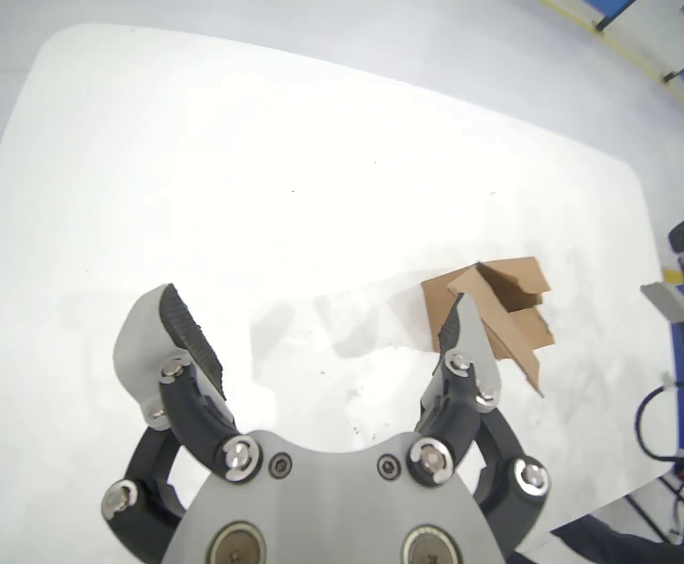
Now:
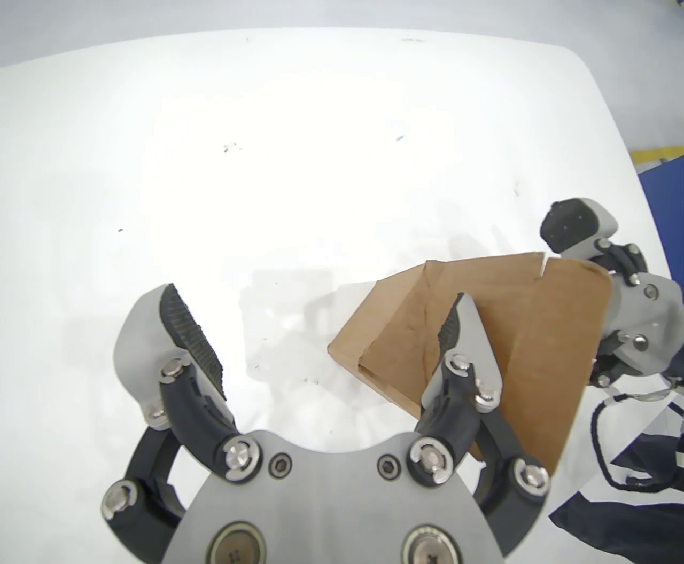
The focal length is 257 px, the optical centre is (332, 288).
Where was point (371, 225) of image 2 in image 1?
[460, 247]
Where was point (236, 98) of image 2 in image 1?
[390, 129]
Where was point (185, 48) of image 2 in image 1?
[364, 82]
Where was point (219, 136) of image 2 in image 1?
[373, 151]
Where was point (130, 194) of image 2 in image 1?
[306, 169]
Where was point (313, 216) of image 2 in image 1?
[422, 227]
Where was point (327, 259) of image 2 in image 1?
[425, 261]
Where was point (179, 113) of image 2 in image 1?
[351, 126]
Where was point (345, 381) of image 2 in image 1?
[416, 356]
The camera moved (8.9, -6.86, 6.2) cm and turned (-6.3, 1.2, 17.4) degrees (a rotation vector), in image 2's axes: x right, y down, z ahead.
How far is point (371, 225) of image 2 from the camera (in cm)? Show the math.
Match in image 1: (460, 247)
Lens distortion: small
With the camera's turn undone = (460, 247) rotated by (6.3, -1.2, -17.4) degrees = (435, 181)
Disparity in x = 435 − 371 = 64 px
Pixels from centre = 435 − 332 = 103 px
Depth = (focal length × move right − pixels from centre × move ahead) / disparity = (257 × 8.9 − 103 × 6.2) / 64 = (2287.3 − 638.6) / 64 = 1648.7 / 64 = 25.8 cm
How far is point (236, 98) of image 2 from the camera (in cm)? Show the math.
Match in image 1: (390, 129)
Lens distortion: too large to triangulate
Estimated depth ≈ 23.3 cm
